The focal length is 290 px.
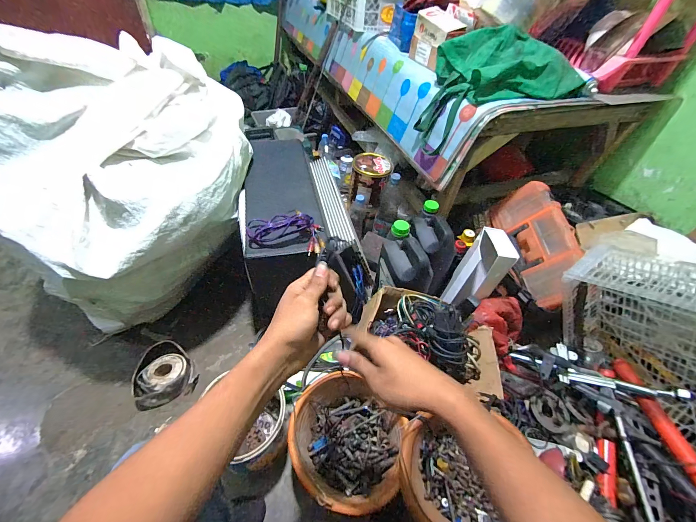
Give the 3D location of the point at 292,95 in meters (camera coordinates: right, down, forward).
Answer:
(-0.325, -0.974, 1.723)

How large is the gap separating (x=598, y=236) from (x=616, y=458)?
588mm

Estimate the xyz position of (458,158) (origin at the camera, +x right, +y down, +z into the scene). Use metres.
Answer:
(0.309, -0.287, 0.819)

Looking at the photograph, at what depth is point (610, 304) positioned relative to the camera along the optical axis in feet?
2.54

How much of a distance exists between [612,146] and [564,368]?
785mm

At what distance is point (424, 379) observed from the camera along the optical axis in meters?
0.32

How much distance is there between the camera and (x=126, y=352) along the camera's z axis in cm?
85.7

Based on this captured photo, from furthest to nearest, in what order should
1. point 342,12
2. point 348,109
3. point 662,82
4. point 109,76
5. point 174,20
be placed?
point 174,20
point 348,109
point 342,12
point 662,82
point 109,76

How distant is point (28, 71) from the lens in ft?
1.83

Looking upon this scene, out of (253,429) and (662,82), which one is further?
(662,82)

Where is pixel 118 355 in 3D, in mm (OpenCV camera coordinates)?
(-665, 274, 848)

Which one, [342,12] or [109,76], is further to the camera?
[342,12]

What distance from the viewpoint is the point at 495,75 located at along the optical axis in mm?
725

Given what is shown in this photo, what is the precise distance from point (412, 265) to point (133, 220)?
2.132 ft

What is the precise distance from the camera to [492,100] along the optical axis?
0.78m

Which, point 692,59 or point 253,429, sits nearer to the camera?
point 253,429

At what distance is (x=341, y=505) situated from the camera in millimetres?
541

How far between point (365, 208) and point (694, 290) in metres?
0.86

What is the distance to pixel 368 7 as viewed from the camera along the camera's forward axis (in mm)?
1178

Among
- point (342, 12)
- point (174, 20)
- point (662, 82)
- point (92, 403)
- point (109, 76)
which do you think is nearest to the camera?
point (109, 76)

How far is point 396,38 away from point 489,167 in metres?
0.57

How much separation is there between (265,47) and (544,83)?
1.90 meters

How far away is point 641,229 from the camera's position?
97.6 cm
